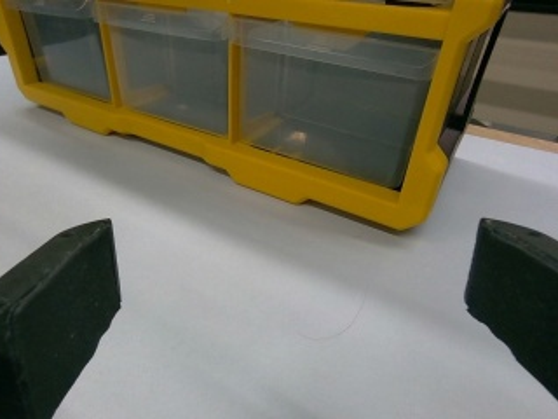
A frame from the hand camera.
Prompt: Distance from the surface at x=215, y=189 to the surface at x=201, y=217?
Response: Approximately 1.3 inches

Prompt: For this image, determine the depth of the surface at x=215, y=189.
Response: Approximately 10.2 inches

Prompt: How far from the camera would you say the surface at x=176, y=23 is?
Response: Approximately 9.3 inches

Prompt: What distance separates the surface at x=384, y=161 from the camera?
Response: Approximately 8.6 inches

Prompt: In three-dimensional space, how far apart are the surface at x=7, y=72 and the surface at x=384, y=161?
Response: Approximately 19.7 inches

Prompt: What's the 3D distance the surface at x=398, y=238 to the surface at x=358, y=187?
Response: Approximately 1.5 inches

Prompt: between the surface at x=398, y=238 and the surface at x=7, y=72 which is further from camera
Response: The surface at x=7, y=72

